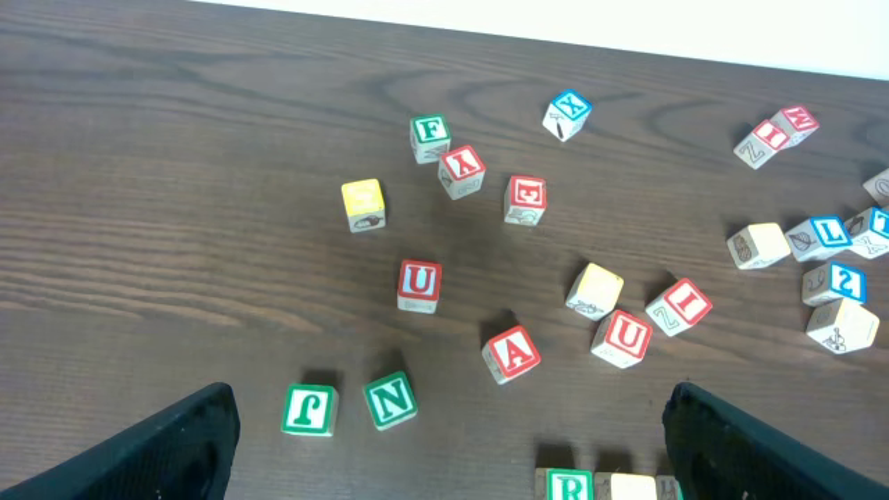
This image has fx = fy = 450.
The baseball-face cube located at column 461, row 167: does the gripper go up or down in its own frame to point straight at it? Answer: down
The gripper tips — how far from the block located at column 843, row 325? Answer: 407 millimeters
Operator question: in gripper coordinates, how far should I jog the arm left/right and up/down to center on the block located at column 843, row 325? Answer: 313 millimeters right / 137 millimeters down
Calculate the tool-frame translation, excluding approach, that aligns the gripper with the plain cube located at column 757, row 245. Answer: 262 millimeters right / 90 millimeters down
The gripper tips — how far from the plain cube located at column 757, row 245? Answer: 388 millimeters
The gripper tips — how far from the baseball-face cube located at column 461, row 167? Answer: 307 millimeters
